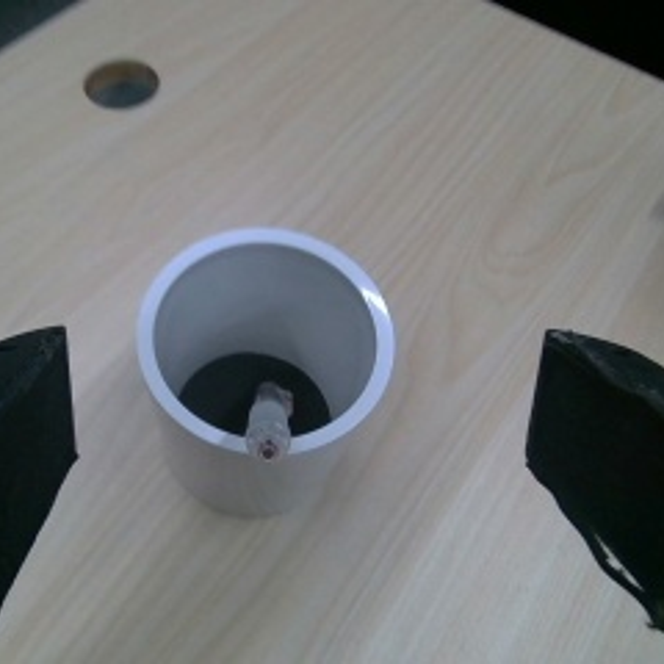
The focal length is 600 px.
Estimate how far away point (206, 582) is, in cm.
24.9
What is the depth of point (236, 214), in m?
0.34
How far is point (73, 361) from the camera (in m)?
0.29
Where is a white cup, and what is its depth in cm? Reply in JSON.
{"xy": [264, 294], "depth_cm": 24.3}
